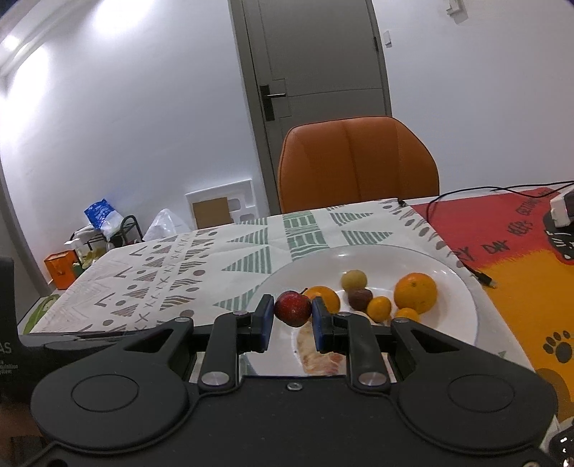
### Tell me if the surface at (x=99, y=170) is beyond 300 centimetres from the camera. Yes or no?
No

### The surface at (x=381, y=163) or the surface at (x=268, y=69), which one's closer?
The surface at (x=381, y=163)

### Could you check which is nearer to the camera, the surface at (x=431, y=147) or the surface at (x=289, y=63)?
The surface at (x=431, y=147)

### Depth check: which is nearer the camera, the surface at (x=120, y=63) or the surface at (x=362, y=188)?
The surface at (x=362, y=188)

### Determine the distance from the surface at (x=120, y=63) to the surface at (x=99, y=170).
79 centimetres

